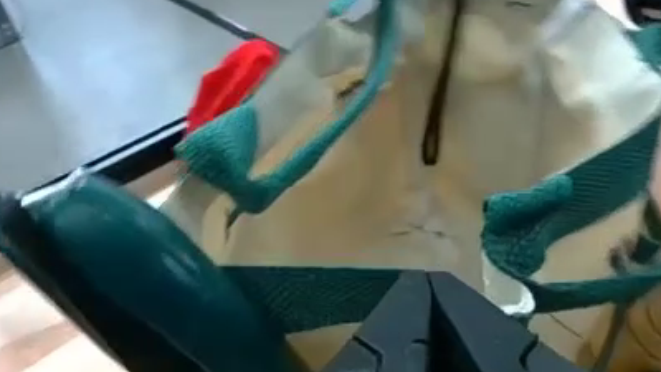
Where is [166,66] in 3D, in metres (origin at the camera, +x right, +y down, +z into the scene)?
(-0.774, -0.561, 2.635)

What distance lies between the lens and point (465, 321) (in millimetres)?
78

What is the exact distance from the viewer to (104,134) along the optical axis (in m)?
2.220

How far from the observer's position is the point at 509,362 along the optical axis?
6.4cm

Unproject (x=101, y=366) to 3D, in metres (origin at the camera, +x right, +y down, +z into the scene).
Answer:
(-0.117, 0.093, 0.279)

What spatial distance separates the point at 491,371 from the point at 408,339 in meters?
0.013

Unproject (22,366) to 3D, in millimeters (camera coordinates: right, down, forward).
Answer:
(-159, 94, 284)

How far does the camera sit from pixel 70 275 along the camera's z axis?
0.113 meters

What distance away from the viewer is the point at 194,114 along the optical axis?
379 mm

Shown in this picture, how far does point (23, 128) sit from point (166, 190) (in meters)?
2.258

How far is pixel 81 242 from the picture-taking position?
112 mm

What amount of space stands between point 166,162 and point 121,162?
3.1cm

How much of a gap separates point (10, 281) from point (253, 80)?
0.194 m

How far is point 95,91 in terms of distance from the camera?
2.503 m

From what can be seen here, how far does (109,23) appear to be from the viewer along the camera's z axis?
120.83 inches

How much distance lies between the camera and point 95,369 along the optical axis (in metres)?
0.278
